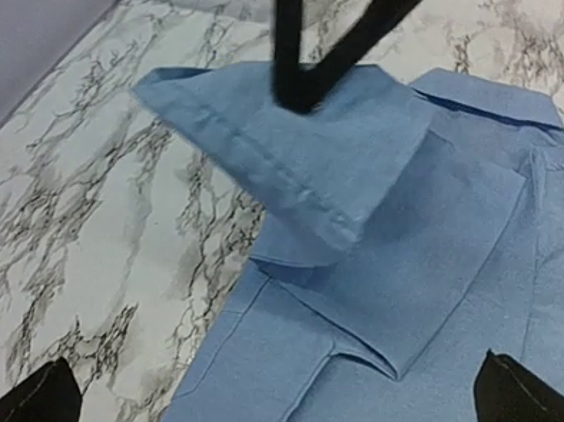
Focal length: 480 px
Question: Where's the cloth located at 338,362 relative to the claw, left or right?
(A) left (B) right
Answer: B

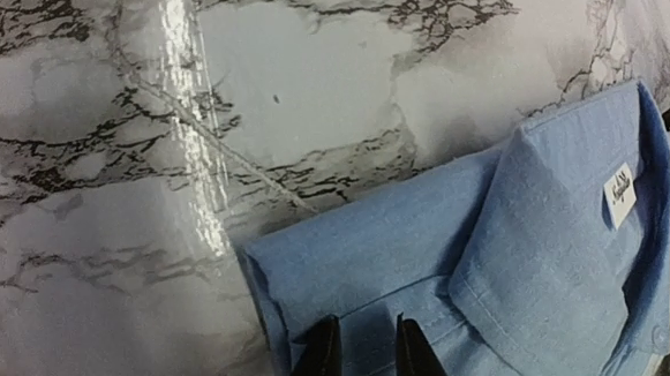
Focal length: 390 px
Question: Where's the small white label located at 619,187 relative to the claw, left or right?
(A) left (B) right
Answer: B

